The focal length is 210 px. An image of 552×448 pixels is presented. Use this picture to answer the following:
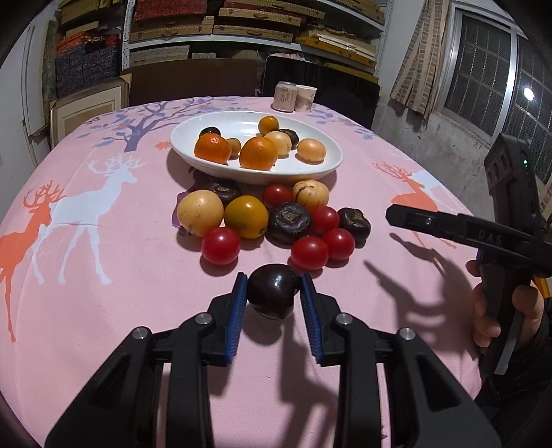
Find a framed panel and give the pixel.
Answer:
(90, 110)

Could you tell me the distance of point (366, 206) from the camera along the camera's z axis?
0.857 ft

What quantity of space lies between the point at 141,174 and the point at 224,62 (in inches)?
49.22

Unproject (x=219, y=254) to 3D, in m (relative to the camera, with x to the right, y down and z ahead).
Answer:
(-0.039, 0.020, 0.150)

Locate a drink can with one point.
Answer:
(285, 96)

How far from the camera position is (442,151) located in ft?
3.512

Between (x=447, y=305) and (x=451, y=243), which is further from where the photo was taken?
(x=451, y=243)

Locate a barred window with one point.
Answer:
(489, 65)

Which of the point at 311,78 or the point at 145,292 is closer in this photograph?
the point at 145,292

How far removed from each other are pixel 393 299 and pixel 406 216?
2.97 inches

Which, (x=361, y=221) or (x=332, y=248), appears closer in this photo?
(x=332, y=248)

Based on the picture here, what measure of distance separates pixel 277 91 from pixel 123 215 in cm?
54.1

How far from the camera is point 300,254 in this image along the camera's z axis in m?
0.160

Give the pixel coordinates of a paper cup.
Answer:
(305,98)

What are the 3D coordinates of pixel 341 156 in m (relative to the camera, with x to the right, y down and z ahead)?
(0.096, -0.100, 0.276)

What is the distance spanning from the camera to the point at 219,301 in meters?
0.092

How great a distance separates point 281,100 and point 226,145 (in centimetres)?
41.4

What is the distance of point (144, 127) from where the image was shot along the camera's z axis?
13.93 inches

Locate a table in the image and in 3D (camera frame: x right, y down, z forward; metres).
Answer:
[103,293], at (-0.131, 0.051, 0.119)

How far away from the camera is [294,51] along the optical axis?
1.122m

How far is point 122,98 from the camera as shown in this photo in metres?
0.861

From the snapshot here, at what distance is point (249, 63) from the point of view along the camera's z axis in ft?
3.495
